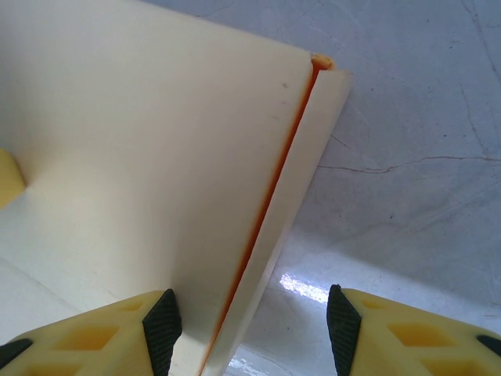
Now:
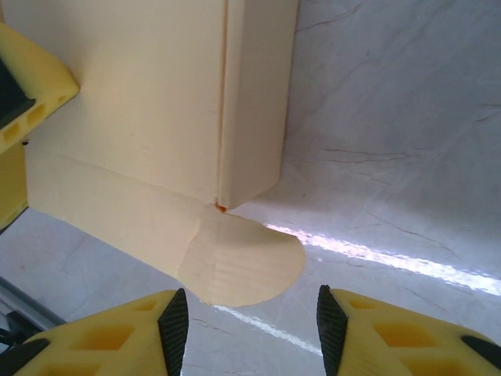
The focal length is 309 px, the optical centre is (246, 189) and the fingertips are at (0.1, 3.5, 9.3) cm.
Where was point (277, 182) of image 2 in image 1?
[258, 306]
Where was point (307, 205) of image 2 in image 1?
[291, 339]
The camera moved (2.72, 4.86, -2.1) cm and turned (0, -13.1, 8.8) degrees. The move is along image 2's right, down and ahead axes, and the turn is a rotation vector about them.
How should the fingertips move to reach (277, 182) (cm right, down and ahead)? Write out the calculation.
In image 1: (258, 306)
Lens distortion: small
Without the rotation = (258, 306) rotated by (0, 13.1, -8.8) degrees = (349, 302)
Shift in y = 302 - 182 = 120 px
Pixels from centre = 302 - 189 = 113 px
Depth = (focal length · move down - pixels from centre · move ahead) / shift = (309 · 4.86 - 113 · (-2.1)) / 120 = (1501.74 - (-237.3)) / 120 = 1739.04 / 120 = 14.5 cm
Right of the camera = (x - centre x) · depth / focal length = (277 - 246) · 14.5 / 309 = 1.5 cm
Down from the camera = (y - centre y) · depth / focal length = (182 - 189) · 14.5 / 309 = -0.3 cm
Offset = (right, down, depth) - fingertips = (1.5, -0.3, 14.5) - (0.1, 3.5, 9.3) = (1.4, -3.8, 5.2) cm
If I closed now, would that point be between the fingertips? no
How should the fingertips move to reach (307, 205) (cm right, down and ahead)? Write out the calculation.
In image 1: (291, 339)
Lens distortion: small
Without the rotation = (291, 339) rotated by (0, 13.1, -8.8) degrees = (392, 335)
Shift in y = 335 - 205 = 130 px
Pixels from centre = 335 - 189 = 146 px
Depth = (focal length · move down - pixels from centre · move ahead) / shift = (309 · 4.86 - 146 · (-2.1)) / 130 = (1501.74 - (-306.6)) / 130 = 1808.34 / 130 = 13.9 cm
Right of the camera = (x - centre x) · depth / focal length = (307 - 246) · 13.9 / 309 = 2.7 cm
Down from the camera = (y - centre y) · depth / focal length = (205 - 189) · 13.9 / 309 = 0.7 cm
Offset = (right, down, depth) - fingertips = (2.7, 0.7, 13.9) - (0.1, 3.5, 9.3) = (2.6, -2.8, 4.6) cm
If I closed now, would that point be between the fingertips? no
